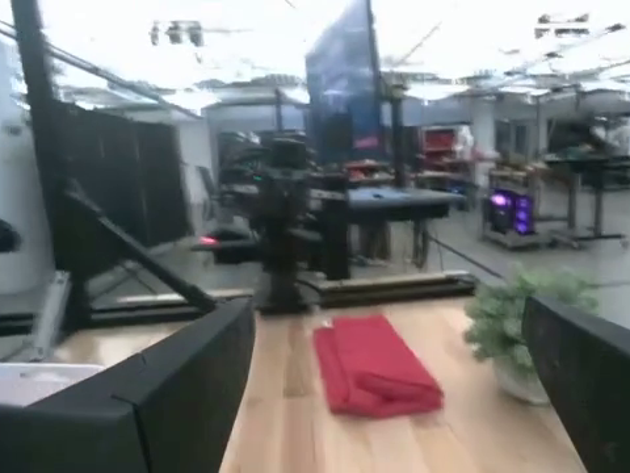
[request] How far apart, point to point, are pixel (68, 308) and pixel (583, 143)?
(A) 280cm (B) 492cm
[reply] B
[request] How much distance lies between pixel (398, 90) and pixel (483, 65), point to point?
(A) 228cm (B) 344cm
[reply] B
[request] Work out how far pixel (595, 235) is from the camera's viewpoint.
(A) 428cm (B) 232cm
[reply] A
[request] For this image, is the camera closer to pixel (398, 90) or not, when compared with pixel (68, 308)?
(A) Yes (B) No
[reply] B
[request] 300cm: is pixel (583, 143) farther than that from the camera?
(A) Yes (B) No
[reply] A
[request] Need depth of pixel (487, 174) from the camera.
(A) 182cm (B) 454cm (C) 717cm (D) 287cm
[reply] B
